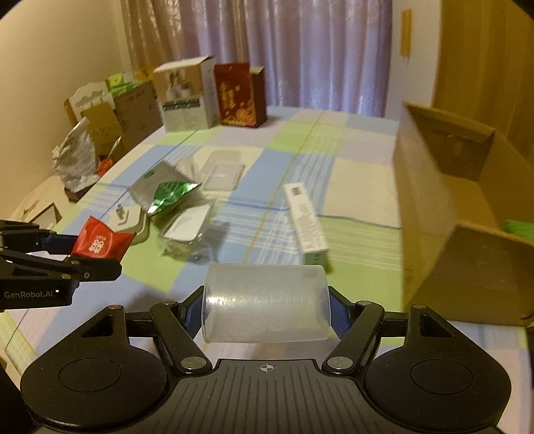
> quick check: the box at (444,214) or the translucent plastic cup at (265,302) closer to cam? Answer in JSON.
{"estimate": "translucent plastic cup"}
> What would the translucent plastic cup at (265,302) measure tip to tip, in cm? Answer in JSON.
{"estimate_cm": 6.2}
